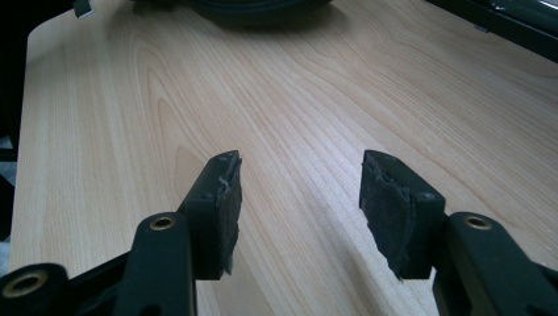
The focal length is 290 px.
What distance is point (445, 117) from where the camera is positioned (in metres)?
0.169

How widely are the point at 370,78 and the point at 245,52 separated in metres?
0.109

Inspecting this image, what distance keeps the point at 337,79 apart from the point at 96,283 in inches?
7.23

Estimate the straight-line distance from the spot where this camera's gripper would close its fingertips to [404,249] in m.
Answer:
0.048

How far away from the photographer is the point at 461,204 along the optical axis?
5.55 inches

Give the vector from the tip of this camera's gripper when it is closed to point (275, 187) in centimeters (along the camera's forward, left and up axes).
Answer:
(5.6, 1.0, -1.1)

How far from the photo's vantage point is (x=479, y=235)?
63 millimetres

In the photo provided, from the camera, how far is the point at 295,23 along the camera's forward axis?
0.825ft

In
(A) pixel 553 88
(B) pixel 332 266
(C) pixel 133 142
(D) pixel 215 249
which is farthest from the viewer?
(C) pixel 133 142

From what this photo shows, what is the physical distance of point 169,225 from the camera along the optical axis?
6.7 cm

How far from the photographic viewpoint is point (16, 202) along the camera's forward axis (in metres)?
0.207

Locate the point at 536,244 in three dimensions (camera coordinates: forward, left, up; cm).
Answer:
(12.5, -11.4, -3.8)

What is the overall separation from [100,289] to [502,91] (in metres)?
0.216

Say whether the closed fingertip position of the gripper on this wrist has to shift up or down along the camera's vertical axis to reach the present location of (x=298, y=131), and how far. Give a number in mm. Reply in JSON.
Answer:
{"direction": "up", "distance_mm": 24}

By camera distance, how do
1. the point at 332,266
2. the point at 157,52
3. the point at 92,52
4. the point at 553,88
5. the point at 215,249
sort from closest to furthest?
the point at 215,249 → the point at 332,266 → the point at 553,88 → the point at 157,52 → the point at 92,52

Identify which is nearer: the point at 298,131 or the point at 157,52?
the point at 298,131

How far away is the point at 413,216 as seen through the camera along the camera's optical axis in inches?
2.80

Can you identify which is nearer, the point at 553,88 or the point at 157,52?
the point at 553,88

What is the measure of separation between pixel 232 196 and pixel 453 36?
0.209 m

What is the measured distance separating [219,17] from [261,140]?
14.0 cm

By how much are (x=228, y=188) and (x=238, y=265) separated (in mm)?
85

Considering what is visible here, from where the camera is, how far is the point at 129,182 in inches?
7.65

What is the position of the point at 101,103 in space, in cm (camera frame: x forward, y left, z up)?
(24.9, 15.5, 4.8)

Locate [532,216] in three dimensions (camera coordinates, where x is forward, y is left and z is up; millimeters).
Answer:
(131, -118, -27)

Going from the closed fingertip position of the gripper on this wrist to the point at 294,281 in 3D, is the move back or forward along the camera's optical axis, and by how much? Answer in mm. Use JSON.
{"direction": "forward", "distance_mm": 26}

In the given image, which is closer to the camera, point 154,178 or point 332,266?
point 332,266

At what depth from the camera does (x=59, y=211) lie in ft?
0.635
